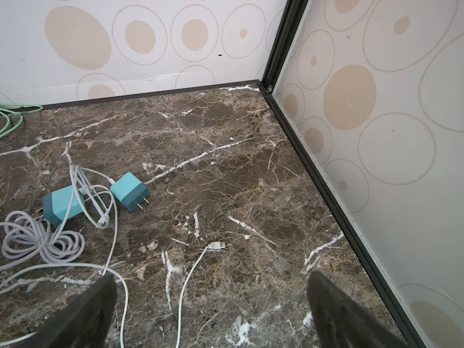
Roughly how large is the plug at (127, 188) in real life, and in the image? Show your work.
Real size ≈ 5.1 cm
Endpoints: (119, 179), (142, 203)
Size in pixels = √((142 − 119)² + (203 − 179)²) = 33 px
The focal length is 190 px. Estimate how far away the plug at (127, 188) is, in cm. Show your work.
Distance = focal length × real size ÷ size in pixels = 190 × 5.1 ÷ 33 = 29.4 cm
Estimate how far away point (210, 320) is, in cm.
25.0
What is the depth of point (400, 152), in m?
0.29
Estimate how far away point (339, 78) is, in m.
0.36
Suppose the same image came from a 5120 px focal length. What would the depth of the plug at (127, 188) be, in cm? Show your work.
Distance = focal length × real size ÷ size in pixels = 5120 × 5.1 ÷ 33 = 791.3 cm
